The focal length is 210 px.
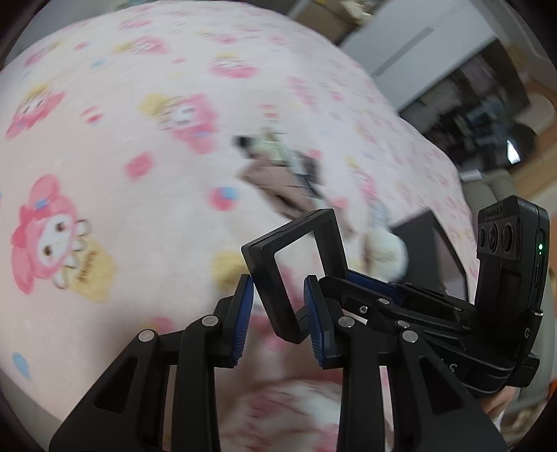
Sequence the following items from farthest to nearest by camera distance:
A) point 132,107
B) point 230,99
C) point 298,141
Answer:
point 298,141, point 230,99, point 132,107

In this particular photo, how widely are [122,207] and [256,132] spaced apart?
19.4 cm

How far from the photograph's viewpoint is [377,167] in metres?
0.46

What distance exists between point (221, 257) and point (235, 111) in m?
0.19

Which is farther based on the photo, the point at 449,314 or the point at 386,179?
the point at 386,179

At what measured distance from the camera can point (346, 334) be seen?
0.217 feet

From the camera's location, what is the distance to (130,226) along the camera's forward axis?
0.14 meters

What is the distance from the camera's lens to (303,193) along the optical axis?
10.05 inches

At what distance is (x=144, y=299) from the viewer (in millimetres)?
131

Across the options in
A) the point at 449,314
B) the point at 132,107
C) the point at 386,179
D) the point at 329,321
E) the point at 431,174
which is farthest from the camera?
the point at 431,174

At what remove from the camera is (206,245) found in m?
0.18

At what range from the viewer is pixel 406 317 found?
85 mm

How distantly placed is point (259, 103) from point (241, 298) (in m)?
0.29

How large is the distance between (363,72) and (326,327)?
1.19 metres

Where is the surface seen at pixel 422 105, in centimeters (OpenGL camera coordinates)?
(128.2, 108.7, -134.1)

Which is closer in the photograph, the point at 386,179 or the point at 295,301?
the point at 295,301

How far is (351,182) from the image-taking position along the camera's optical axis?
36.7cm

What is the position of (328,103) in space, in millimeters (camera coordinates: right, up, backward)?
(123, 302, -446)

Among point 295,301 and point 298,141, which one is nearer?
point 295,301

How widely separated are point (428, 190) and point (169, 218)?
0.89 meters

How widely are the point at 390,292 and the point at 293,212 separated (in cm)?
14.1

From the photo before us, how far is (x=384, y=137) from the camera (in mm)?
594

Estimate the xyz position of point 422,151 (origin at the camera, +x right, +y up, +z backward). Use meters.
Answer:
(0.776, 0.408, -0.905)
